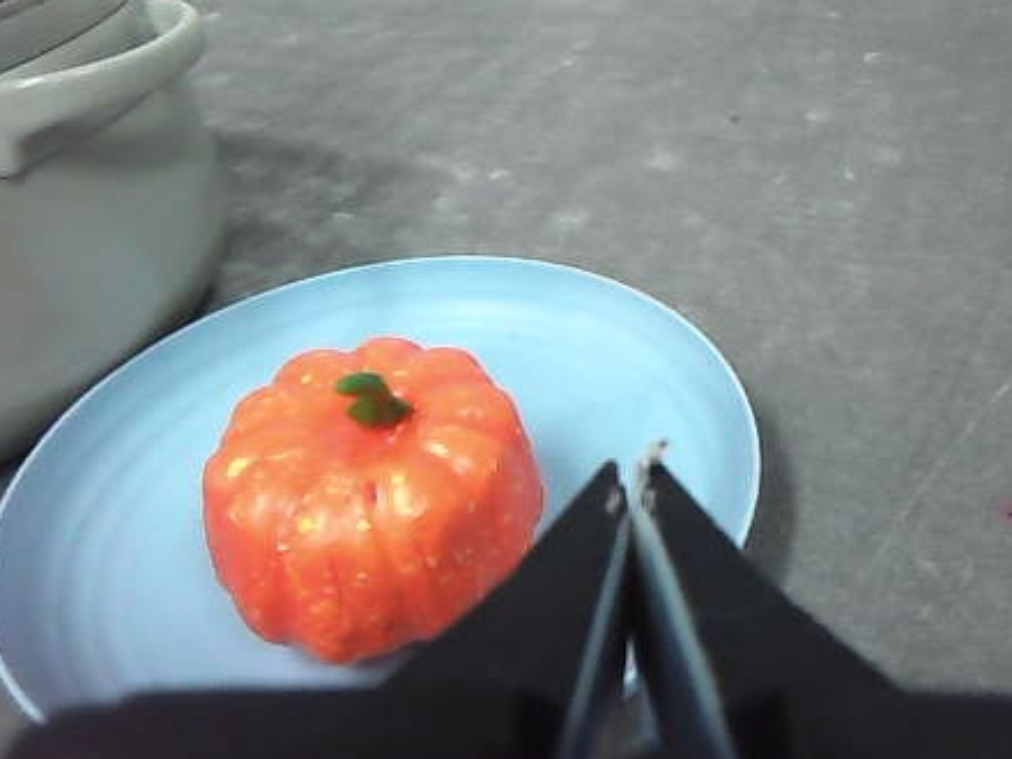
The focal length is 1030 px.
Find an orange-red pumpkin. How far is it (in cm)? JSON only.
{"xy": [371, 497], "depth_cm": 22.6}
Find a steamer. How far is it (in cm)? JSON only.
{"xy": [14, 293], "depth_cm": 28.3}
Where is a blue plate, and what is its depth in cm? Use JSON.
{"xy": [592, 339], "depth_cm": 34.1}
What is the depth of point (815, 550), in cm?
27.9
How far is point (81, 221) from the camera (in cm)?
29.3
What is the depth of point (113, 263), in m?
0.309
